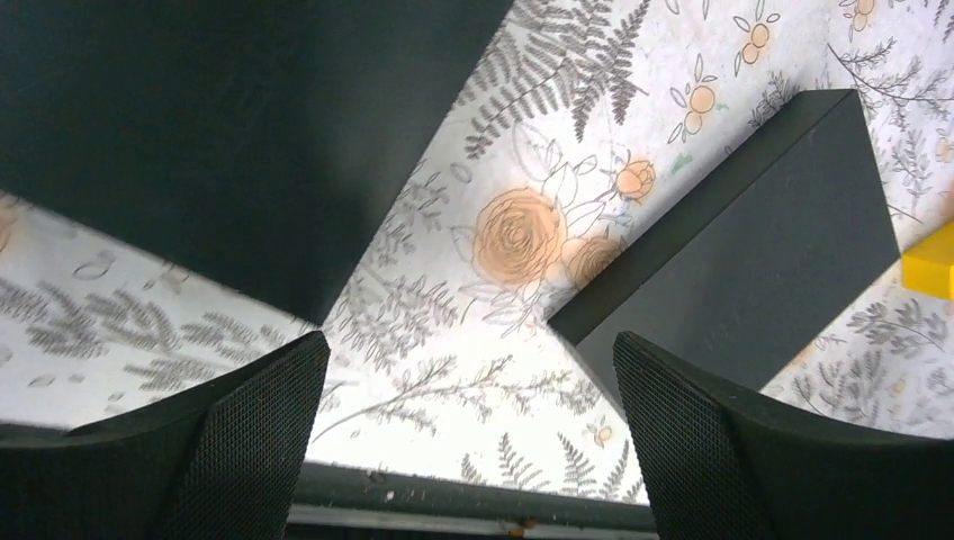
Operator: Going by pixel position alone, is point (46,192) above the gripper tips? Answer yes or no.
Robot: yes
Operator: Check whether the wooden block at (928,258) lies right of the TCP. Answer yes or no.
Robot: yes
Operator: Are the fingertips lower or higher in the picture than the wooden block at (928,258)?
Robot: lower
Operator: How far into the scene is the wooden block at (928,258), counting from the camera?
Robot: 10.6 inches
